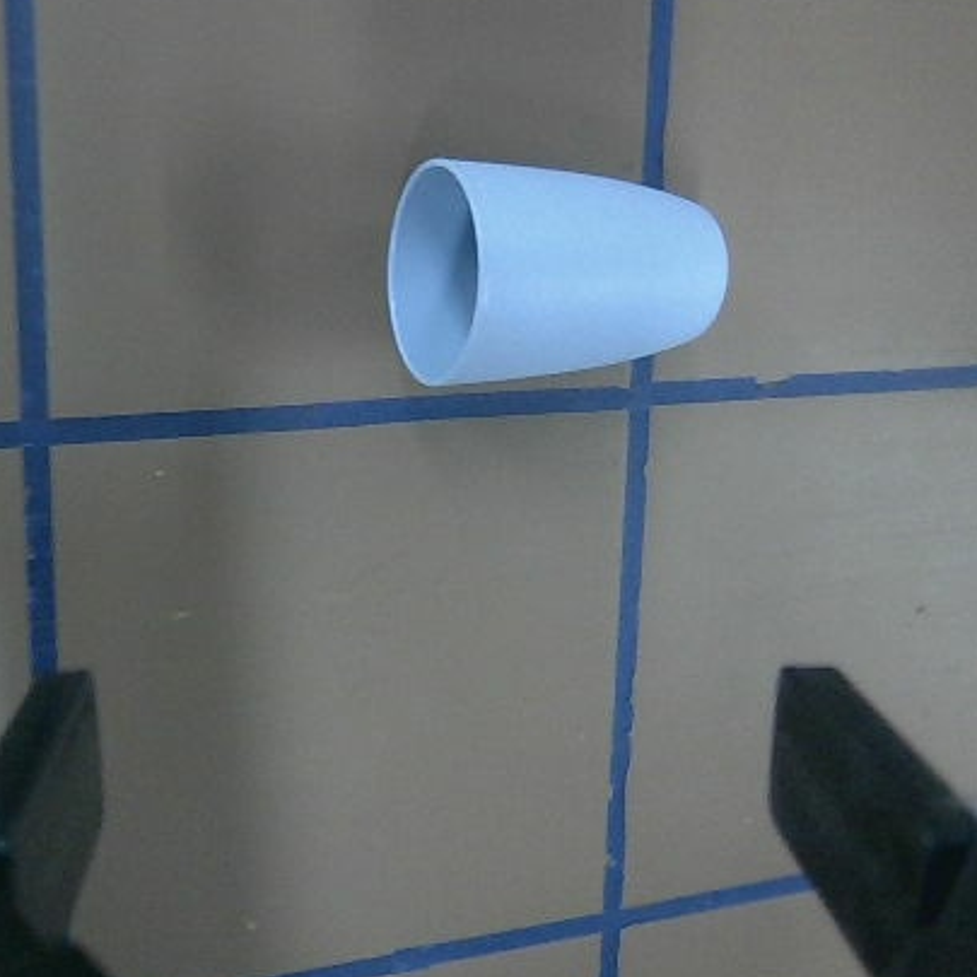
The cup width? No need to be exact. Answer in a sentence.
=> To grasp the cup, the gripper must open about 7 cm.
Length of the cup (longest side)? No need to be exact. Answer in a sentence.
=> Tip to tip, the cup measures about 12 cm.
